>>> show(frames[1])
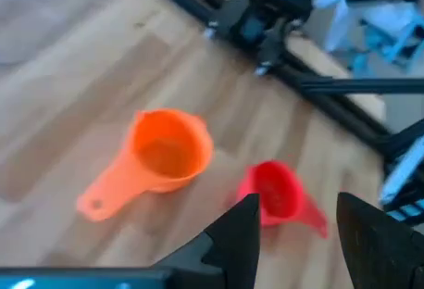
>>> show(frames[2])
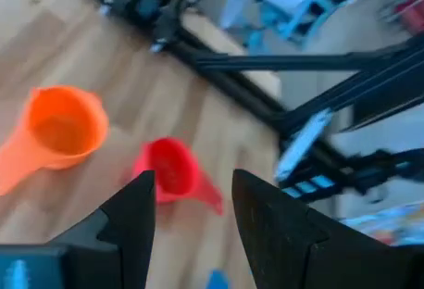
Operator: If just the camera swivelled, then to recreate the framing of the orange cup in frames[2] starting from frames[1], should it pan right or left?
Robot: right
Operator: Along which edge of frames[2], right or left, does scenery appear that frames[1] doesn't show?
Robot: right
